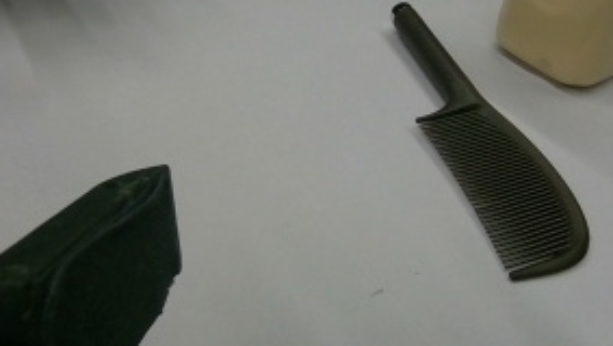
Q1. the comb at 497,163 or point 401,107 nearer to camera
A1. the comb at 497,163

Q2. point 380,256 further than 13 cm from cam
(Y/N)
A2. Y

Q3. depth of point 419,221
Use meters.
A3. 0.215 m

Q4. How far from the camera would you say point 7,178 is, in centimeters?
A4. 24.4 cm

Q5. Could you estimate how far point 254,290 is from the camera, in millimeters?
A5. 194 mm

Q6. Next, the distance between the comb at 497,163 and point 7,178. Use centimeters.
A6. 23.9 cm

